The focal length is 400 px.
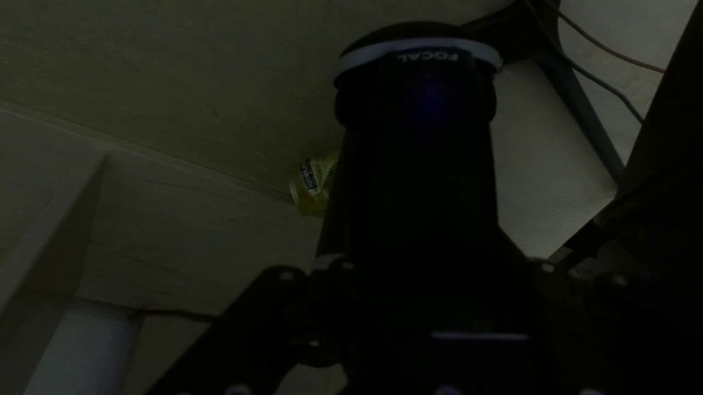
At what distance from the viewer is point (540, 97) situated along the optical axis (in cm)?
43.2

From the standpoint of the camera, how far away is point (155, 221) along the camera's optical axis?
48.7cm

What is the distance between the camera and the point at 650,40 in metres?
0.390

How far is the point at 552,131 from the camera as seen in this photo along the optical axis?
18.25 inches

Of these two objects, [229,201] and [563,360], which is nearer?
[563,360]

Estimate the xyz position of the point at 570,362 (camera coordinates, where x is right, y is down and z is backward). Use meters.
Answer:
(0.041, 0.031, -0.077)

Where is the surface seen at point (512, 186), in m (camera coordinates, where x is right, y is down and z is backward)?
(0.202, -0.016, -0.515)

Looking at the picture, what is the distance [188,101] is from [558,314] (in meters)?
0.395

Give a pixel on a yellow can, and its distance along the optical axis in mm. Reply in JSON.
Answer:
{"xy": [314, 184], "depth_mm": 426}

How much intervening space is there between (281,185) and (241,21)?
0.617 feet

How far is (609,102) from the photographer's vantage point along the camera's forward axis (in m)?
0.434

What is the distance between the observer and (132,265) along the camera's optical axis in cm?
52.5

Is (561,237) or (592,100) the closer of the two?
(592,100)

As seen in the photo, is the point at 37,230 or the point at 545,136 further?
the point at 545,136

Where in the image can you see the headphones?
[423, 137]

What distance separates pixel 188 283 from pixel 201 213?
0.129 metres

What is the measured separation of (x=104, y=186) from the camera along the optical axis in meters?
0.447

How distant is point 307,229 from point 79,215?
0.244m

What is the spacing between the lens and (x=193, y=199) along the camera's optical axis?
18.65 inches
